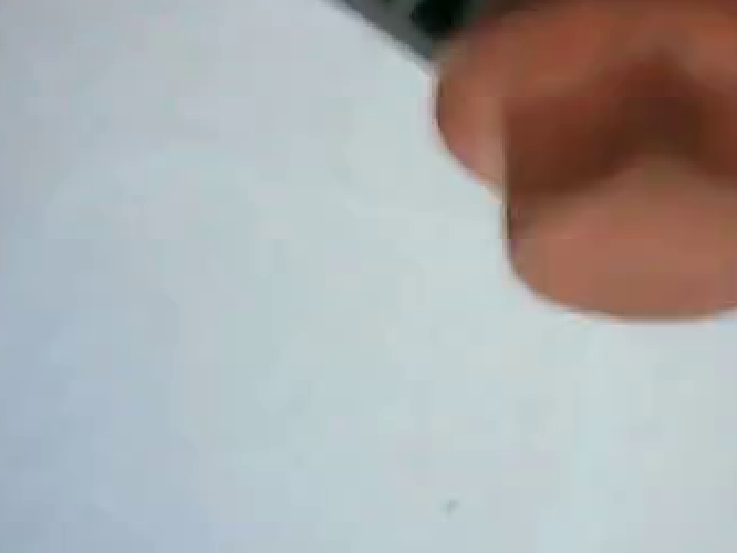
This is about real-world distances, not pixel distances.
How far does the point at x=211, y=401 sit from the point at x=195, y=40?
0.072 m
how far is the point at x=516, y=332 from the point at x=164, y=100 in real life
0.081 m
How far does the camera sit from the point at x=164, y=100?
0.192 m
Guess how far the point at x=211, y=401 is from the lens.
0.206 m
What depth does the camera see the point at x=516, y=332 at?
0.196 m
Estimate the camera's range to the point at x=195, y=40.
0.189 m
Distance, the point at x=96, y=244 to the point at x=131, y=332?
0.019 m
